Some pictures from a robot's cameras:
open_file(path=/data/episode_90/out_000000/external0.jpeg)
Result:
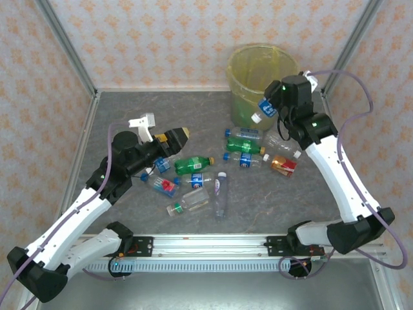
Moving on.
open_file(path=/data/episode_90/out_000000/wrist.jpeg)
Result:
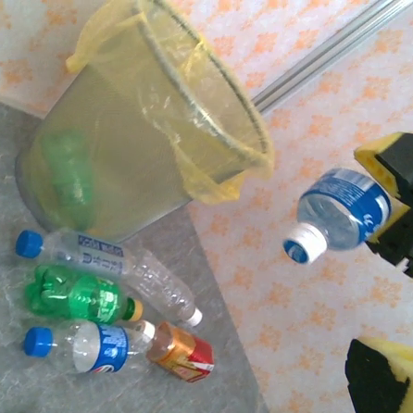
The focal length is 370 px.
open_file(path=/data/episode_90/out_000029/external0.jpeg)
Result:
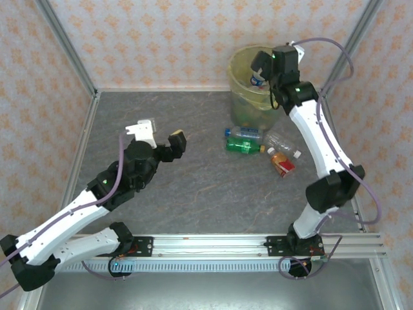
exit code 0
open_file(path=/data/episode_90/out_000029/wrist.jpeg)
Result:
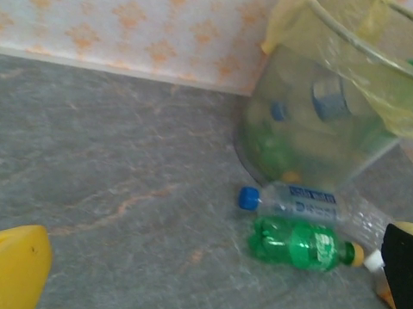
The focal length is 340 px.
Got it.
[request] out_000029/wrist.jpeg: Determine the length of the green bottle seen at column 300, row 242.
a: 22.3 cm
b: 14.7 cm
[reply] b
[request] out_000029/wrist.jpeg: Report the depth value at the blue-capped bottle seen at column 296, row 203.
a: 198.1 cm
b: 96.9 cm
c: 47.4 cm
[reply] c
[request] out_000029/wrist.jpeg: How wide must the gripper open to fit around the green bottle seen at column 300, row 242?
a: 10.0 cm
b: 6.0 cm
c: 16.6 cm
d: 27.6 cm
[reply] b
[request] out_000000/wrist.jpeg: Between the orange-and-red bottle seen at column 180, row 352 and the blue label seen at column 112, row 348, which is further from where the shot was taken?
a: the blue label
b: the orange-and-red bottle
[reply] b
